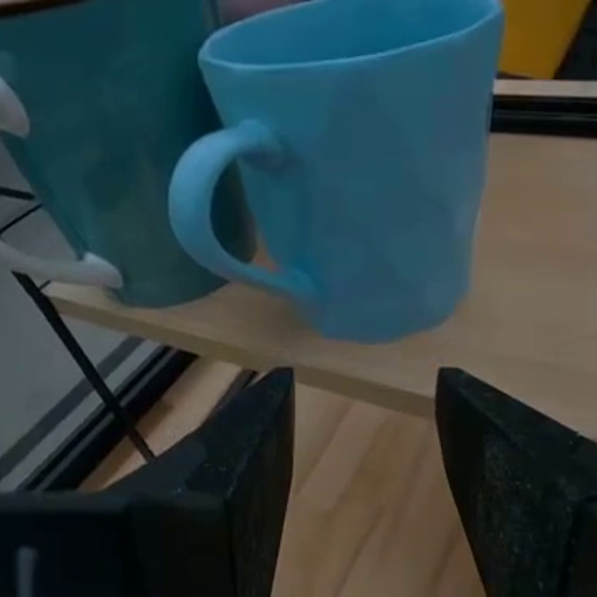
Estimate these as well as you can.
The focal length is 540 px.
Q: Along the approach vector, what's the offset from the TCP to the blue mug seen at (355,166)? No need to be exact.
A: 50 mm
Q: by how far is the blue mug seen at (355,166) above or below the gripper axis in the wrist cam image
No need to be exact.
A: Up: 41 mm
